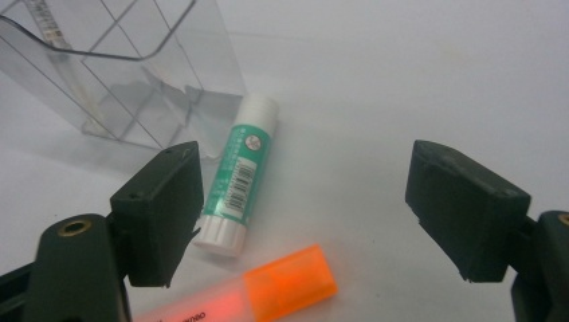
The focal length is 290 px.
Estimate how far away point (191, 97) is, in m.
0.15
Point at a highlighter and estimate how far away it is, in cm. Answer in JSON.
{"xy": [269, 287], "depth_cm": 13.2}
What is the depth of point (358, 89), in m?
0.21
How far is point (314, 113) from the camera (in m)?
0.20
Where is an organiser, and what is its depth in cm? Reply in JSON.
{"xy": [126, 74], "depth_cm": 12.8}
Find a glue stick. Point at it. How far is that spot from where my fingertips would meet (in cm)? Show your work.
Where the fingertips would meet: at (307, 177), depth ≈ 11.2 cm
Glue stick: at (239, 176), depth ≈ 15.6 cm
Ahead = object depth - fingertip depth = 15.6 - 11.2 = 4.4 cm
Right of the fingertips ≈ -3.2 cm
Down from the fingertips ≈ 0.2 cm
Straight-line distance = sqrt(ahead^2 + right^2 + down^2) = sqrt(4.4^2 + (-3.2)^2 + 0.2^2) = 5.4 cm
